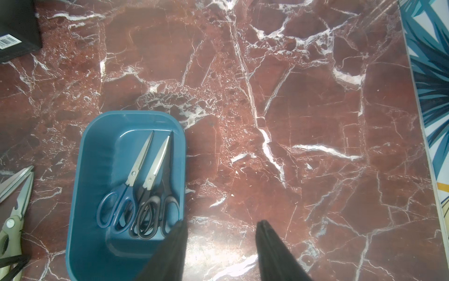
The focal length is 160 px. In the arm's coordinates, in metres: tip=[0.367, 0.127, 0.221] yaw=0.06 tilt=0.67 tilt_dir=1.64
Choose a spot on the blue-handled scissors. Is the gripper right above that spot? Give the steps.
Blue-handled scissors: at (117, 207)
Spot straight below the gripper: (222, 192)
Error right in the picture ≈ -0.174 m
Error up in the picture ≈ -0.023 m
Picture right, in the arm's axes = (cos(yaw), sin(yaw)) = (cos(0.06), sin(0.06)) = (0.998, 0.060)
Picture up, in the arm's axes = (-sin(yaw), cos(yaw)) = (-0.060, 0.998)
Move = error right * picture right + error up * picture up = -0.174 * (0.998, 0.060) + (-0.023) * (-0.060, 0.998) = (-0.172, -0.033) m
Target = tip + move = (0.367, 0.127) + (-0.172, -0.033) = (0.195, 0.094) m
Length of the move = sqrt((-0.172)^2 + (-0.033)^2) = 0.175 m
Lined up (within 0.02 m)? 0.175 >= 0.02, so no
